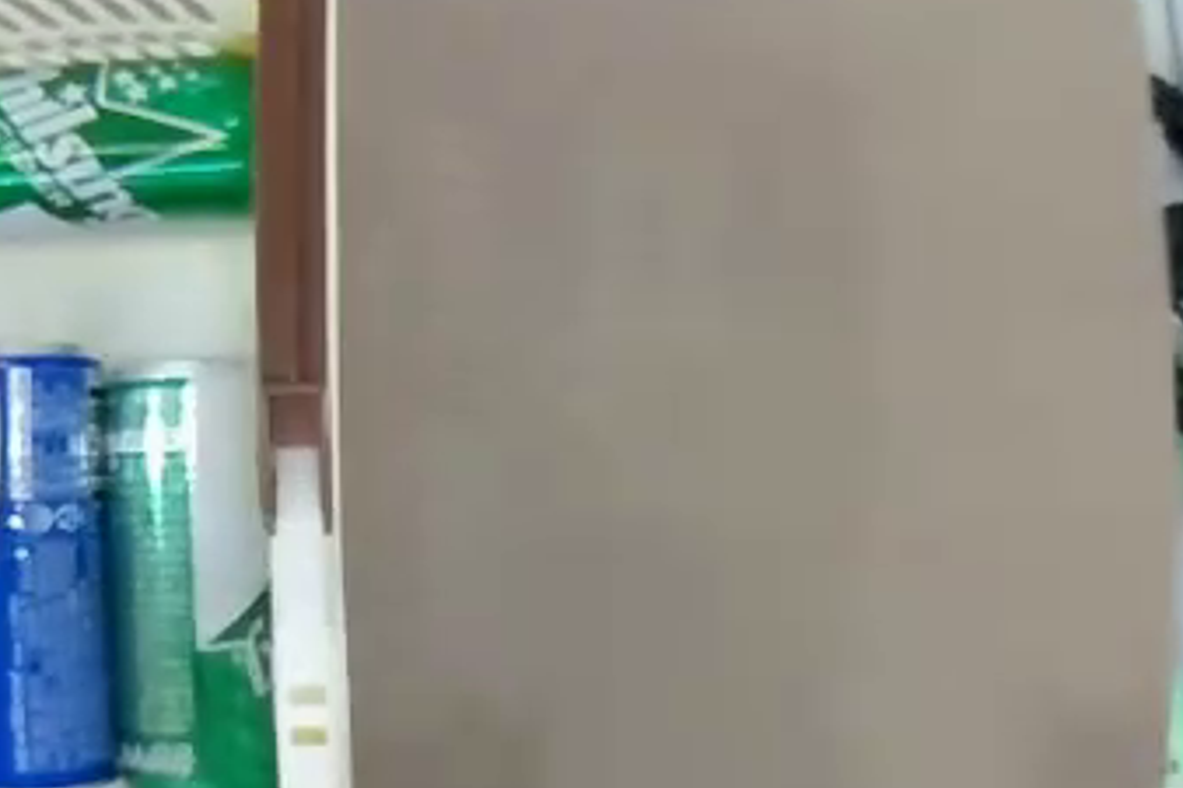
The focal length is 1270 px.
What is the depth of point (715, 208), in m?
0.427
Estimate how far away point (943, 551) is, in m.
0.452
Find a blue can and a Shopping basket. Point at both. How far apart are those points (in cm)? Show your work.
Blue can: at (29, 569), depth ≈ 35.0 cm
Shopping basket: at (295, 71), depth ≈ 20.7 cm
Gap across the image ≈ 13.2 cm
Depth gap = 35.0 - 20.7 = 14.3 cm
Total distance = sqrt(gap across the image^2 + depth gap^2) = sqrt(13.2^2 + 14.3^2) = 19.5 cm
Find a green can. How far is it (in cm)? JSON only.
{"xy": [187, 583], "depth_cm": 36.3}
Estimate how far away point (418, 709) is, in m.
0.425
